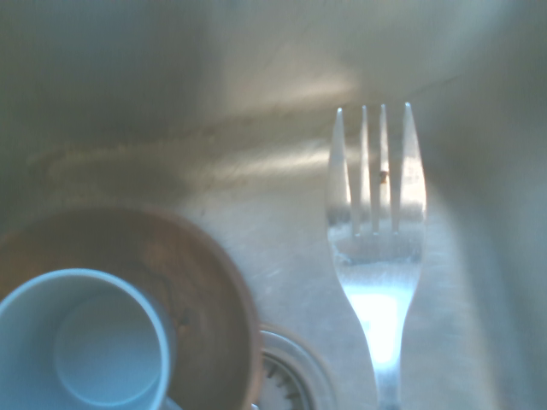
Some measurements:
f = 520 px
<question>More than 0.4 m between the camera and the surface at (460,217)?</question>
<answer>No.</answer>
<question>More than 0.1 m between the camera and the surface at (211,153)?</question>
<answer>Yes.</answer>
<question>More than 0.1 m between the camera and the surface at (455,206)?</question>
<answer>Yes.</answer>
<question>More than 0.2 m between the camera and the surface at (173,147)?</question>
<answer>Yes.</answer>
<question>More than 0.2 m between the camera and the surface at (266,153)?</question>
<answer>Yes.</answer>
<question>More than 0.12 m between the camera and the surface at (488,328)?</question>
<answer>Yes.</answer>
